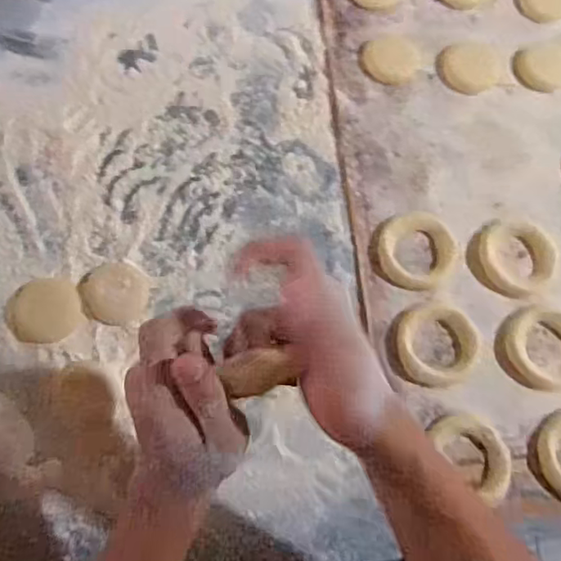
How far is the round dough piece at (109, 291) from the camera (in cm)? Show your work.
Edges: (77, 291), (151, 291)
Actual size ≈ 6.9 cm
Size in pixels = 151 − 77 = 74 px
Focal length ≈ 580 px
Distance from the camera = focal length × actual size / size in pixels = 580 × 6.9 / 74 = 54.1 cm
